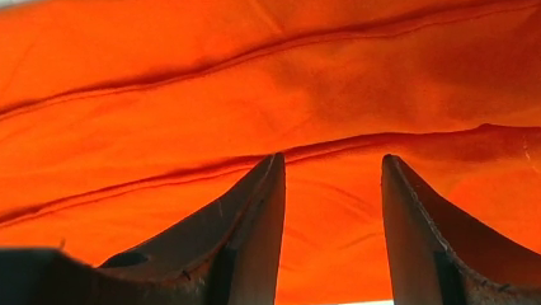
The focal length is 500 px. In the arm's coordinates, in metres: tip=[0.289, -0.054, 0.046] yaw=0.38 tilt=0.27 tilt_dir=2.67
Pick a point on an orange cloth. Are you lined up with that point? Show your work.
Orange cloth: pixel (451, 37)
Spot straight below the gripper: (348, 100)
Offset right in the picture ≈ 0.031 m
Offset up in the picture ≈ 0.029 m
Picture right, in the arm's axes = (cos(yaw), sin(yaw)) = (cos(0.38), sin(0.38)) = (0.929, 0.371)
Picture up, in the arm's axes = (-sin(yaw), cos(yaw)) = (-0.371, 0.929)
Move = offset right · picture right + offset up · picture up = 0.031 · (0.929, 0.371) + 0.029 · (-0.371, 0.929) = (0.018, 0.038) m
Goal = tip + move = (0.289, -0.054) + (0.018, 0.038) = (0.307, -0.016) m
Length of the move = √(0.018² + 0.038²) = 0.042 m
Lined up (within 0.02 m)? 0.042 ≥ 0.02, so no
